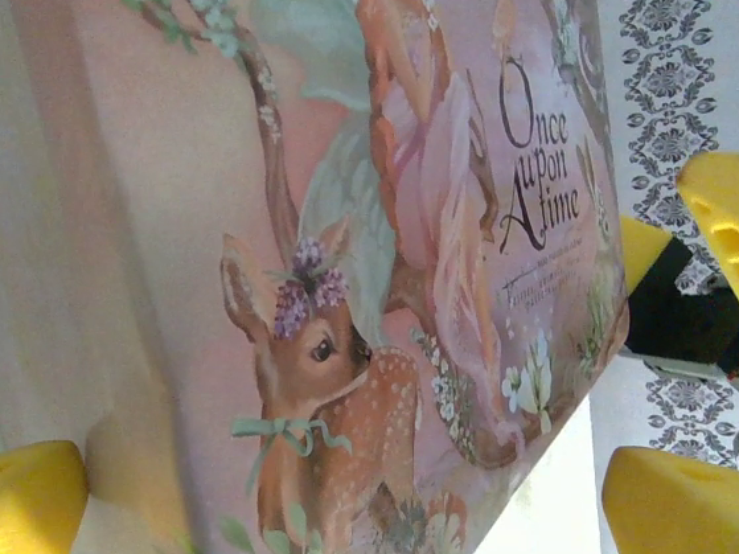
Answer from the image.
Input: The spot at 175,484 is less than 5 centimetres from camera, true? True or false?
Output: False
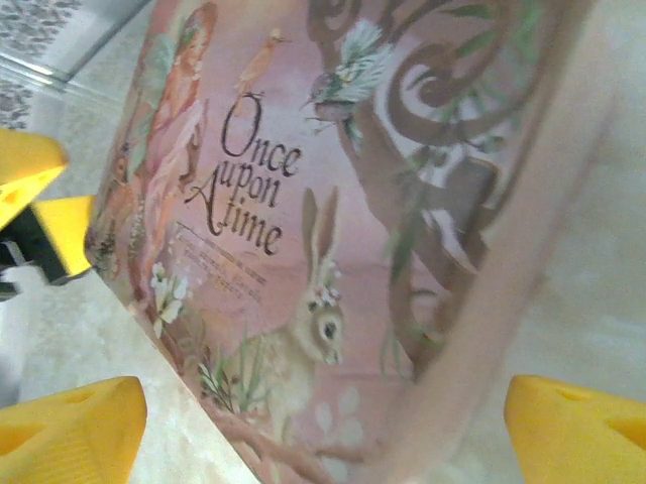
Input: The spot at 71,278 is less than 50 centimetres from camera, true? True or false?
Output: True
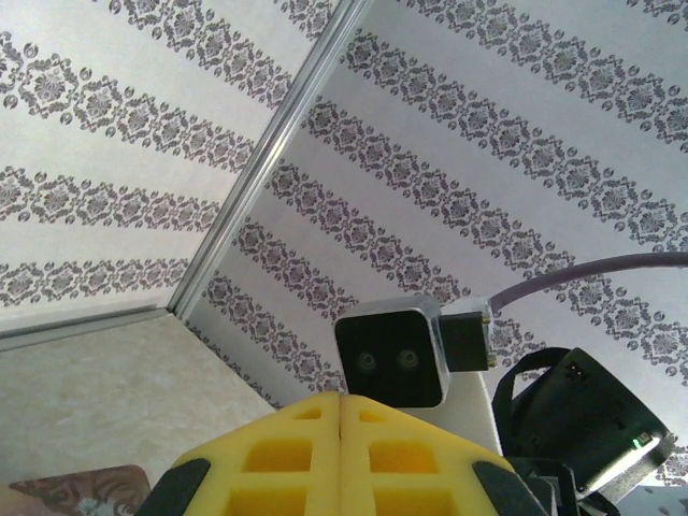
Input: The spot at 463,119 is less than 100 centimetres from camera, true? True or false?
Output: True
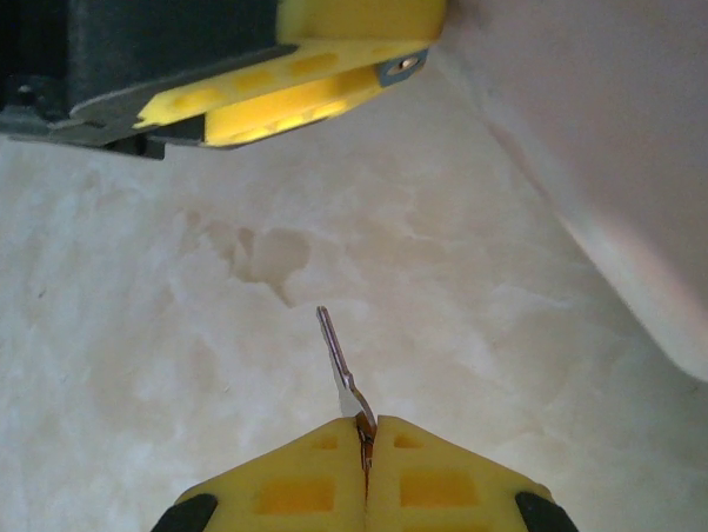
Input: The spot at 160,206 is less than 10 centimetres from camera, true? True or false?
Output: False
